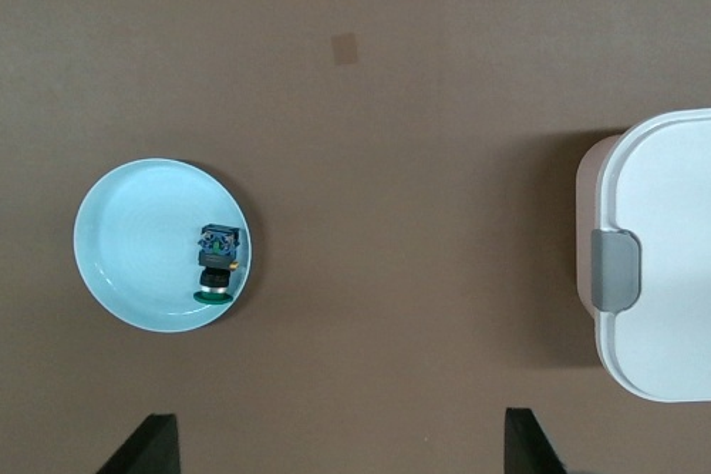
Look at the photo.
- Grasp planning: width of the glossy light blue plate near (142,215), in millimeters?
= 183
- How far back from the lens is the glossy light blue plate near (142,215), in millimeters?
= 573
